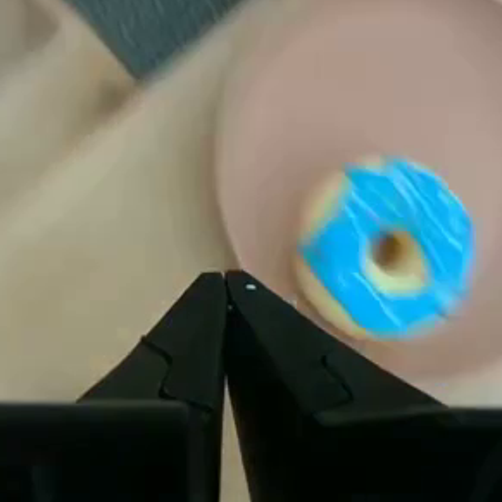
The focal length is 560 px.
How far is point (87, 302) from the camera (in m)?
0.25
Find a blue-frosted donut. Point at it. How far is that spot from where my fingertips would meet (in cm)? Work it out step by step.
Where the fingertips would meet: at (228, 300), depth ≈ 11.0 cm
Blue-frosted donut: at (392, 206), depth ≈ 24.6 cm
Ahead = object depth - fingertip depth = 24.6 - 11.0 = 13.6 cm
Right of the fingertips ≈ 8.5 cm
Down from the fingertips ≈ -1.8 cm
Straight-line distance = sqrt(ahead^2 + right^2 + down^2) = sqrt(13.6^2 + 8.5^2 + (-1.8)^2) = 16.1 cm
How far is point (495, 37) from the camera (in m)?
0.28
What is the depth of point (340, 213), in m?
0.24
